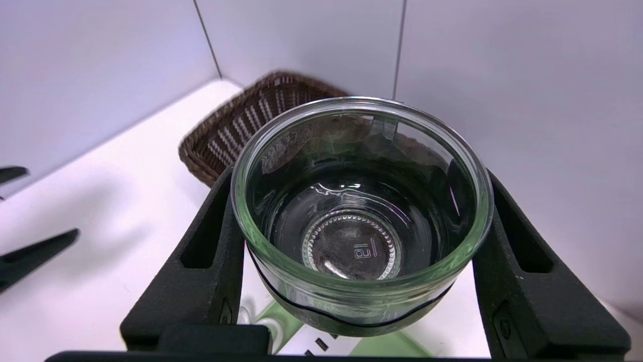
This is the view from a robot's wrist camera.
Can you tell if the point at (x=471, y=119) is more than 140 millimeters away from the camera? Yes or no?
yes
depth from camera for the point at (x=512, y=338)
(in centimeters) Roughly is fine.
It's 8 centimeters away.
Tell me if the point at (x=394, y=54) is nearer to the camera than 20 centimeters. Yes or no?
no
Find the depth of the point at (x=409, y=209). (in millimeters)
139 millimeters from the camera.
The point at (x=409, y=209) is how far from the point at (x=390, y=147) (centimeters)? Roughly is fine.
My estimate is 3 centimeters.
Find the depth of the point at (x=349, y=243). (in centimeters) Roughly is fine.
Its depth is about 14 centimeters.
